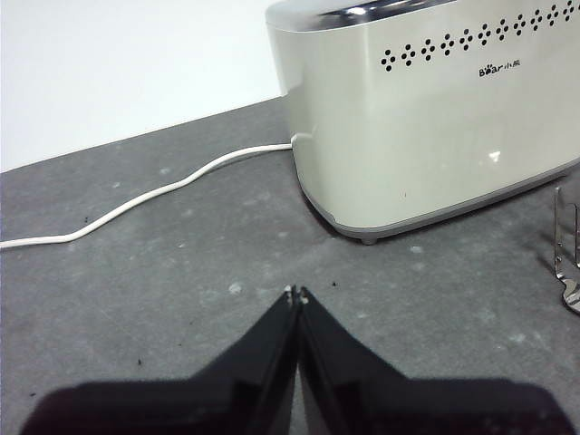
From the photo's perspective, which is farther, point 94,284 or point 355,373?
point 94,284

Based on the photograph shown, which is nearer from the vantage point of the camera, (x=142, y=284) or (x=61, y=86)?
(x=142, y=284)

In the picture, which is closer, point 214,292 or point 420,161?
point 420,161

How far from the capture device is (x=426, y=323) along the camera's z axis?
265mm

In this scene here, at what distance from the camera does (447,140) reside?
0.964 ft

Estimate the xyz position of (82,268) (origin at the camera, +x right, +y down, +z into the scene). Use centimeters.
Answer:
(-20.8, 4.9, 40.3)

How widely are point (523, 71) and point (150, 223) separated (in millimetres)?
373

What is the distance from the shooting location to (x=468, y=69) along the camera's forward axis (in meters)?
0.27

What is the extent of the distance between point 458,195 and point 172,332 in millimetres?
241

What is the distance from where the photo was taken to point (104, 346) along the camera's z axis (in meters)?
0.31

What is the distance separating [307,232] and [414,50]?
18.2cm

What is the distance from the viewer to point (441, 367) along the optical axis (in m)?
0.24

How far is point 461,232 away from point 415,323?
10.5 cm

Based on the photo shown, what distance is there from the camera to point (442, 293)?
28.4 centimetres

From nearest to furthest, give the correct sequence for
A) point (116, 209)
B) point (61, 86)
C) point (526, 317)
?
point (526, 317) → point (116, 209) → point (61, 86)

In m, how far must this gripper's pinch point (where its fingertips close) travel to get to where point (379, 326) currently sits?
0.15

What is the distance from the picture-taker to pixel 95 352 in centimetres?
30.2

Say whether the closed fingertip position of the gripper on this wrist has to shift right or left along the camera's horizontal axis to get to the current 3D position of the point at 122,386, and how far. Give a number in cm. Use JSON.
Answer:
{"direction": "left", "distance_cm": 2.4}

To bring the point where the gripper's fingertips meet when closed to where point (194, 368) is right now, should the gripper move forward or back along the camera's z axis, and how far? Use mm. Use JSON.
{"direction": "forward", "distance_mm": 139}

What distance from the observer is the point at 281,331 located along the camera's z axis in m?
0.10

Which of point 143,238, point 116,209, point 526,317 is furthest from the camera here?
point 116,209

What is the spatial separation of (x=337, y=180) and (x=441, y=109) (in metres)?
0.09

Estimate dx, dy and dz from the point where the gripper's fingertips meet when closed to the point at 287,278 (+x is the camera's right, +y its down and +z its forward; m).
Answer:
(-0.007, 0.022, 0.197)

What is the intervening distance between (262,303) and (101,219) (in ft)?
0.87

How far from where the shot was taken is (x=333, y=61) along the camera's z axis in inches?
10.09

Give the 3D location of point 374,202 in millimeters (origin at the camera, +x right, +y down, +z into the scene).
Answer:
(59, -12, 309)

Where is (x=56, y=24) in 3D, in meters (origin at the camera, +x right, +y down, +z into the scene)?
(-0.363, -0.292, 0.622)
